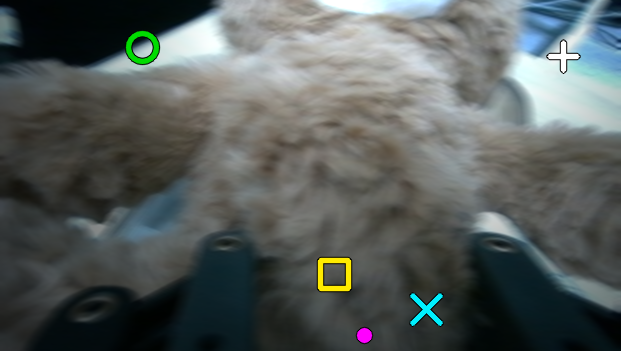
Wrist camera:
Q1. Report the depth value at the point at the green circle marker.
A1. 446 mm

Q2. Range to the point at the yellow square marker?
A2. 65 mm

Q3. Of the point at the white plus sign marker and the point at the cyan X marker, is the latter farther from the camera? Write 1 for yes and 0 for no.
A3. 0

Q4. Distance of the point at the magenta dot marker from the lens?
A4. 63 mm

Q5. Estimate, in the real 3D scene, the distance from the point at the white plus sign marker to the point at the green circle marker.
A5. 1636 mm

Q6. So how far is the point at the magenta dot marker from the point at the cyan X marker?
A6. 13 mm

